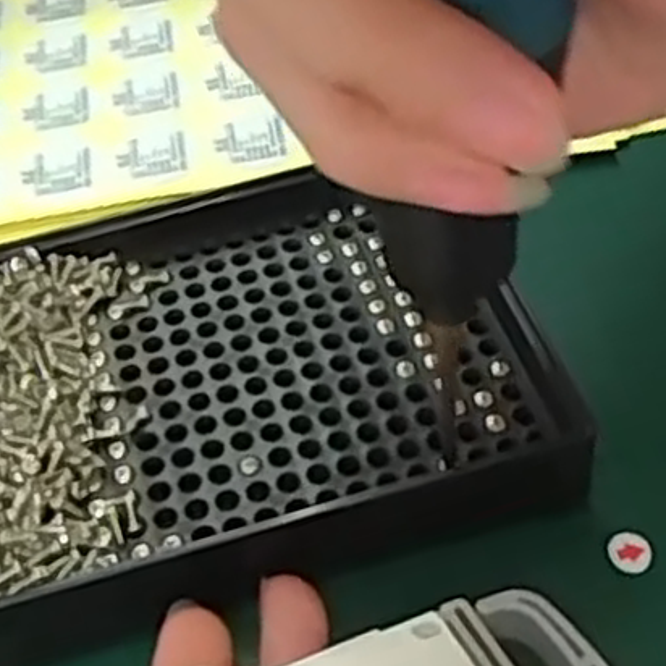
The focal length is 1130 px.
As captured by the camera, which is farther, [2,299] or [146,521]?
[2,299]

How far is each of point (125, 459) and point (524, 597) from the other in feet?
0.27

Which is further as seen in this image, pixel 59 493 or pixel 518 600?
pixel 59 493

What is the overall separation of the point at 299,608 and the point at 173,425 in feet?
0.15

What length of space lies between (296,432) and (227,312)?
0.118 ft

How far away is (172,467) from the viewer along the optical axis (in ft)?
0.73

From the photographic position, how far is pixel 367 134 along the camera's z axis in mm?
140

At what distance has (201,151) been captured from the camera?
0.30 m

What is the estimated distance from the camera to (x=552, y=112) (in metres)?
0.14

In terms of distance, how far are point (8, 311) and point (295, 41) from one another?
12.9 centimetres

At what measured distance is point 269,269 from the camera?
0.26 metres

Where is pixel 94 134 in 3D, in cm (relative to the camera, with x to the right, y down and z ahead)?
(-6.5, -5.4, 30.5)

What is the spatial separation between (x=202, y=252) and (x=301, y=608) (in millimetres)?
93

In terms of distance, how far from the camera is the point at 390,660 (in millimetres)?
176

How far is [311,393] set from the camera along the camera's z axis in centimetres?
23.3

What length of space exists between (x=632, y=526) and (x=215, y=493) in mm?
82

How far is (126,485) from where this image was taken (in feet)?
0.72

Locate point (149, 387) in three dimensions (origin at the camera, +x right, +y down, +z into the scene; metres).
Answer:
(-0.039, 0.011, 0.236)

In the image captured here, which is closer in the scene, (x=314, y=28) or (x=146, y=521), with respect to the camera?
(x=314, y=28)

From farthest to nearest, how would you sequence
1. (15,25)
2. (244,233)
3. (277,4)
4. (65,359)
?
(15,25) > (244,233) > (65,359) > (277,4)

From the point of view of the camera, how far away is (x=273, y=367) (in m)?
0.24

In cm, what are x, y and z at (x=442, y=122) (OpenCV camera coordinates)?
(1.3, -2.6, 13.7)

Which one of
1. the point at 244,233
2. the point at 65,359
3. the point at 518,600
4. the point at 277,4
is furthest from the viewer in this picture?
the point at 244,233
